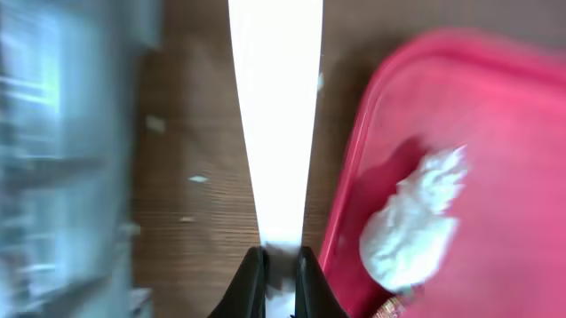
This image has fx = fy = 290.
Question: Tell me how far it is between the white napkin at (411, 222) and point (342, 62). Roughly is fine.
Answer: 10 centimetres

Question: How far off is the fork handle at (275, 115) from whoever took this picture? Roughly is fine.
Answer: 8 centimetres

Question: Let me know the depth of the white napkin at (411, 222). Roughly is fine.
Answer: 16 centimetres

Question: Point (179, 96) closer than 30 centimetres to the lens? Reply YES or NO.
Answer: YES

Question: Camera distance of point (255, 114)? Roughly is fine.
Answer: 9 centimetres

Question: Give me the range from the camera to point (28, 186). Roughly is fine.
Answer: 9 centimetres

Question: Please tell me whether point (27, 93) or point (180, 257) is farther from the camera.
Answer: point (180, 257)

